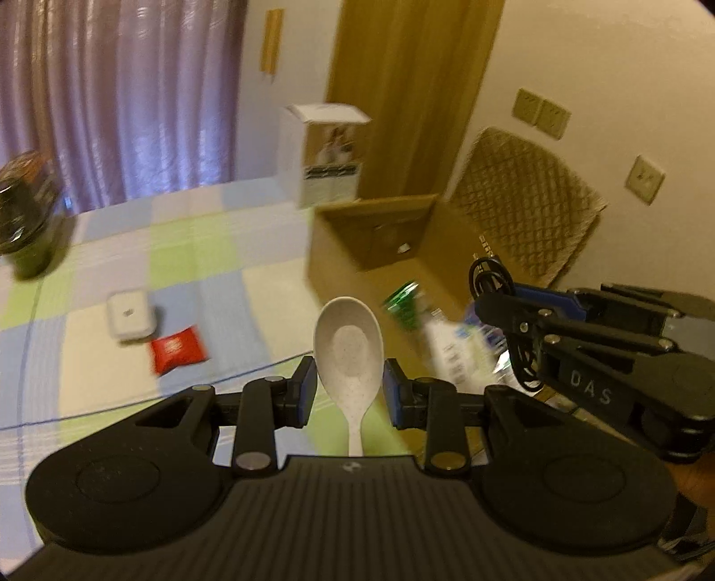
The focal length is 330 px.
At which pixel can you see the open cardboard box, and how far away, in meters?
(358, 233), 0.472 meters

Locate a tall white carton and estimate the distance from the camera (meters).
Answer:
[324,152], 0.575 meters

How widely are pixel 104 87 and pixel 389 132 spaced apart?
1164 mm

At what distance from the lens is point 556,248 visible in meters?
0.716

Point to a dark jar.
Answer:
[29,219]

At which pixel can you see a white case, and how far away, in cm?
(130, 313), 34.8 cm

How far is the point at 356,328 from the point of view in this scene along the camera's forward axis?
158 mm

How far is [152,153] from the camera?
47.85 inches

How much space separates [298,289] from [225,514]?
446mm

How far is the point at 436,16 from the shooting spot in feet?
1.988

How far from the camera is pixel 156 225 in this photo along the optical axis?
529 millimetres

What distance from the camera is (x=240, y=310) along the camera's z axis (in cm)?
43.5

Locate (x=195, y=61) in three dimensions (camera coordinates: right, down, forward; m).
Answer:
(-0.637, -0.915, 1.028)

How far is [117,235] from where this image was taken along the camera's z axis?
1.613ft

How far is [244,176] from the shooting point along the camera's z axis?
1.371m

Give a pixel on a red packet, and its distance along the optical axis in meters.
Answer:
[179,349], 0.351 meters

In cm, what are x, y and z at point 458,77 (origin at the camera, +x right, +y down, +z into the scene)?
(29.9, -58.5, 77.5)

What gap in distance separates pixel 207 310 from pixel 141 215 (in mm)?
295

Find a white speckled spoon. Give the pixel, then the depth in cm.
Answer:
(349, 347), 15.7 cm

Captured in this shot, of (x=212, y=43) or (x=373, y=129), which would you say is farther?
(x=212, y=43)

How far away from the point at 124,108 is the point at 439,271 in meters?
1.386

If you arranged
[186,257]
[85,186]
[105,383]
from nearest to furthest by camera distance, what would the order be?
[105,383]
[186,257]
[85,186]

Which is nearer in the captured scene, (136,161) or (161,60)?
(161,60)
